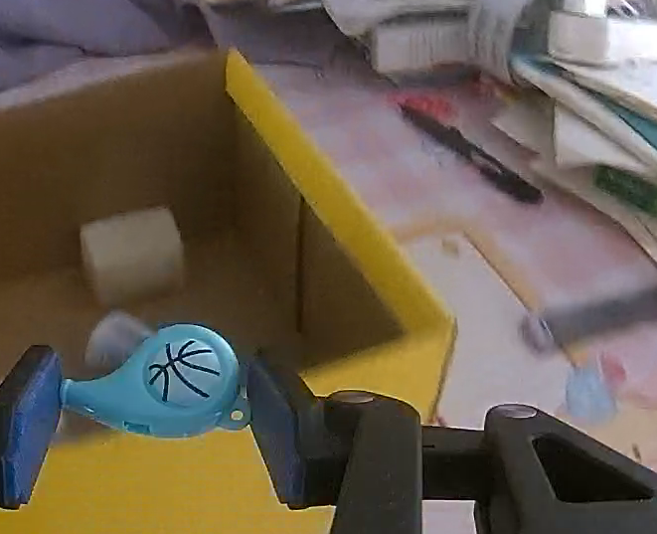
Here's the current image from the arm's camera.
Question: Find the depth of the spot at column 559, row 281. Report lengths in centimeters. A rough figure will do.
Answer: 44 cm.

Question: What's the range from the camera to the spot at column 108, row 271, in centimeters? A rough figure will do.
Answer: 39 cm.

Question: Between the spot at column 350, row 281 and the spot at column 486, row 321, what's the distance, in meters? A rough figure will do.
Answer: 0.14 m.

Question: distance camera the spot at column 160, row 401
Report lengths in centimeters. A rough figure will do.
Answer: 14 cm.

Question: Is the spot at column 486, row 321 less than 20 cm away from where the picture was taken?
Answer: No.

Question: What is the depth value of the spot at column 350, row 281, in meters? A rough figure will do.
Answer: 0.31 m.

